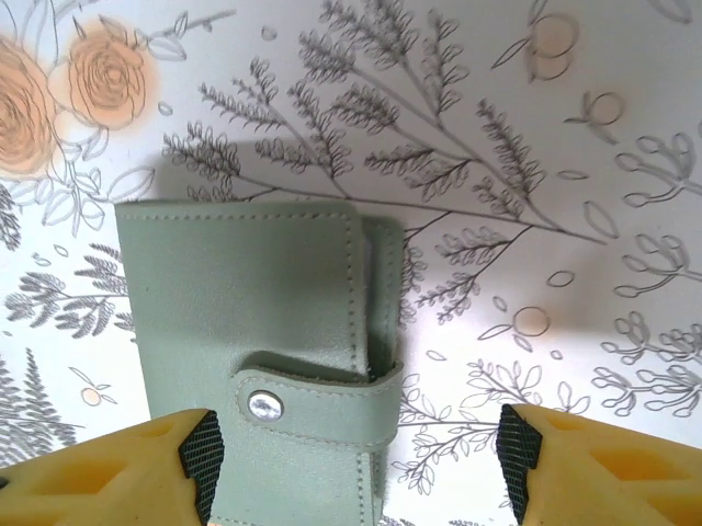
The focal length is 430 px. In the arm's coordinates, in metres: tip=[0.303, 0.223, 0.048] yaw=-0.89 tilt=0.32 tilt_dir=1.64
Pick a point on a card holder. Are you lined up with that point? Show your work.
Card holder: pixel (264, 304)
Where the gripper would land: (377, 381)
Gap right in the image ≈ -0.029 m
Gap up in the image ≈ 0.020 m
Image right, in the arm's axes = (cos(yaw), sin(yaw)) = (cos(-0.89), sin(-0.89)) = (0.629, -0.777)
Image up, in the arm's axes = (-sin(yaw), cos(yaw)) = (0.777, 0.629)
Move = gap right × image right + gap up × image up = -0.029 × (0.629, -0.777) + 0.020 × (0.777, 0.629) = (-0.003, 0.035) m
Target = tip + move = (0.303, 0.223) + (-0.003, 0.035) = (0.300, 0.258) m
Length of the move = √((-0.003)² + 0.035²) = 0.035 m
Lined up (within 0.02 m)? 0.035 ≥ 0.02, so no
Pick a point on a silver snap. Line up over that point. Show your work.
Silver snap: pixel (264, 404)
Where the gripper would land: (377, 381)
Gap right in the image ≈ -0.030 m
Gap up in the image ≈ -0.008 m
Image right, in the arm's axes = (cos(yaw), sin(yaw)) = (cos(-0.89), sin(-0.89)) = (0.629, -0.777)
Image up, in the arm's axes = (-sin(yaw), cos(yaw)) = (0.777, 0.629)
Move = gap right × image right + gap up × image up = -0.030 × (0.629, -0.777) + (-0.008) × (0.777, 0.629) = (-0.025, 0.018) m
Target = tip + move = (0.303, 0.223) + (-0.025, 0.018) = (0.278, 0.241) m
Length of the move = √((-0.025)² + 0.018²) = 0.031 m
Lined up before the move (within 0.02 m)? 0.031 ≥ 0.02, so no
